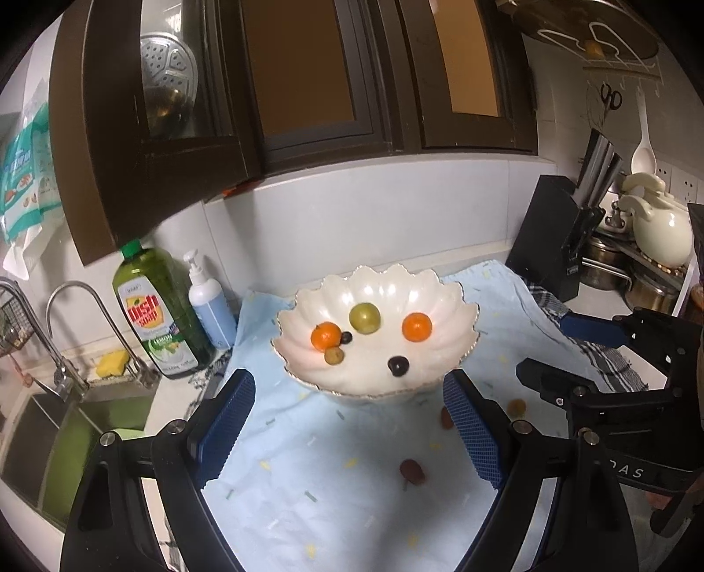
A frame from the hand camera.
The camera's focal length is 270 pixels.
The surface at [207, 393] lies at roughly 13.9 in from the camera.
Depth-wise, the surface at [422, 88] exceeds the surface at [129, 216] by 10.2 in.
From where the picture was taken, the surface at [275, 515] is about 8.0 in away.
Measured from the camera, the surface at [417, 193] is 17.8 in away.
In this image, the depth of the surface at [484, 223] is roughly 20.1 in.
